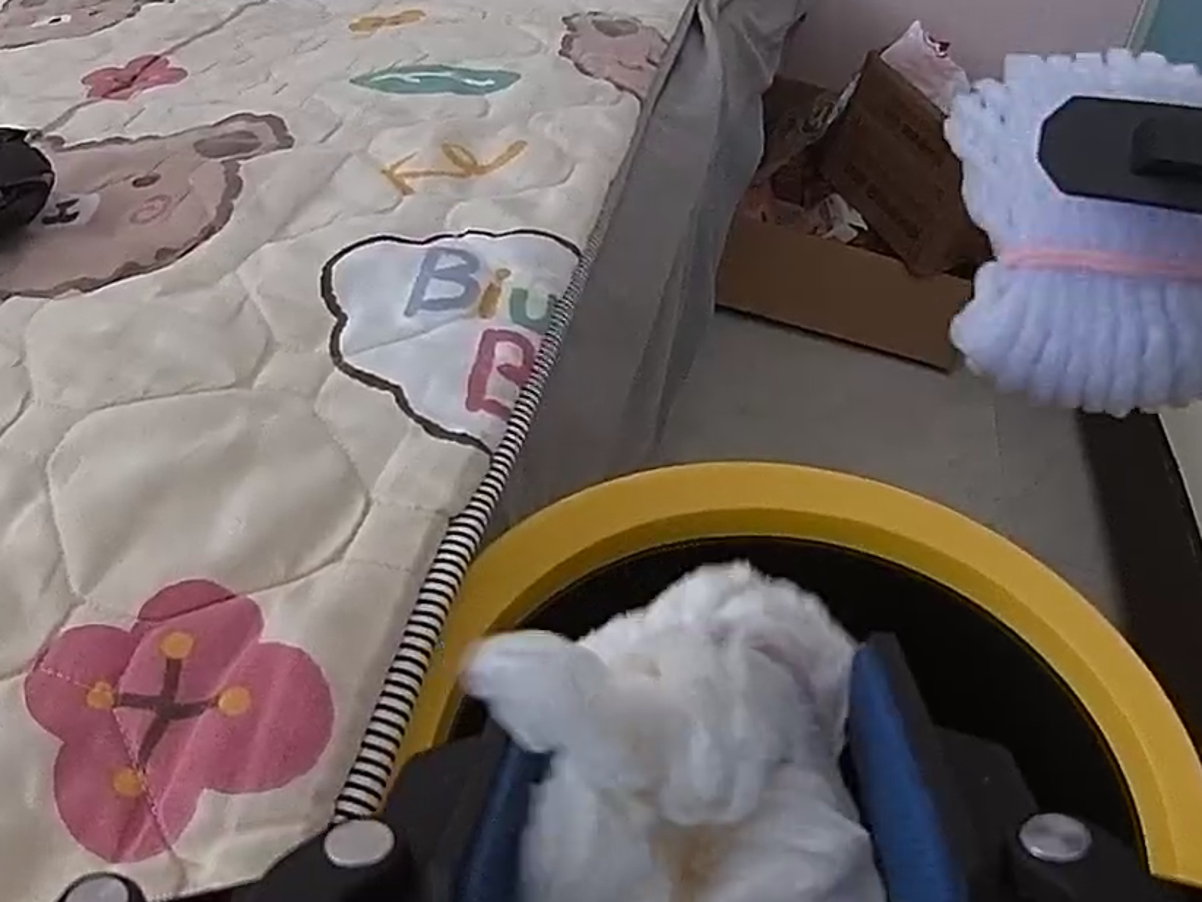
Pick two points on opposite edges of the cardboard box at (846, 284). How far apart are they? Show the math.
Actual span ≈ 15.4 cm
Opposite edges: (832, 337), (858, 245)
Span in the image = √((858 − 832)² + (337 − 245)²) = 96 px
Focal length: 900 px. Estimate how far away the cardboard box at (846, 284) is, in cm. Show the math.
Distance from the camera = focal length × actual span / span in the image = 900 × 15.4 / 96 = 144.4 cm
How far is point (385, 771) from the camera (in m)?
0.21
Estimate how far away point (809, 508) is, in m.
0.34
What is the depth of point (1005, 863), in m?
0.07
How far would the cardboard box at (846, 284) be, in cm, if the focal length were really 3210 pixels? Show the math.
Distance from the camera = focal length × actual span / span in the image = 3210 × 15.4 / 96 = 514.9 cm
